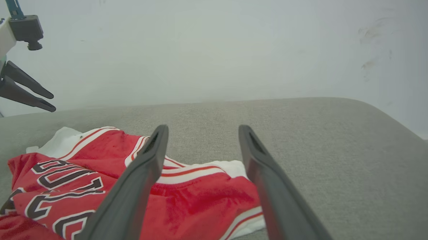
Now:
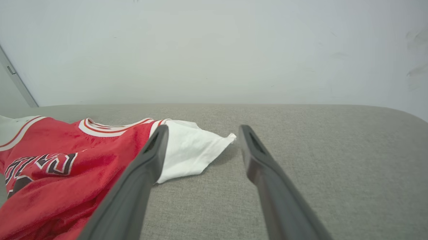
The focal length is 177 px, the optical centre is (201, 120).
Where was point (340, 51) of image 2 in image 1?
[302, 48]
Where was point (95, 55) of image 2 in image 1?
[62, 59]
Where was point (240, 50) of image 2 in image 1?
[210, 50]
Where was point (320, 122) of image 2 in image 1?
[283, 114]
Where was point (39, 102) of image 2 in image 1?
[4, 111]
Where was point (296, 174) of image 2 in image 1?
hidden
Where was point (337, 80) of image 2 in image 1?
[301, 75]
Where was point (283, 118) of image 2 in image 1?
[250, 113]
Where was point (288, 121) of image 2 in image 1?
[255, 116]
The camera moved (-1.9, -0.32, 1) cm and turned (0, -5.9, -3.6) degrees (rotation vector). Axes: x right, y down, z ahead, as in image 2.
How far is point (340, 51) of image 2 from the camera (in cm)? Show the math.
In image 1: (302, 48)
Lens distortion: too large to triangulate
Depth by eye ≈ 45.6 cm
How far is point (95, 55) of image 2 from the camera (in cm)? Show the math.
In image 1: (62, 59)
Lens distortion: small
Without the rotation = (62, 59) rotated by (0, 5.9, 3.6) degrees = (93, 56)
Shift in x = 93 - 95 = -2 px, too small to triangulate
Depth by eye ≈ 61.6 cm
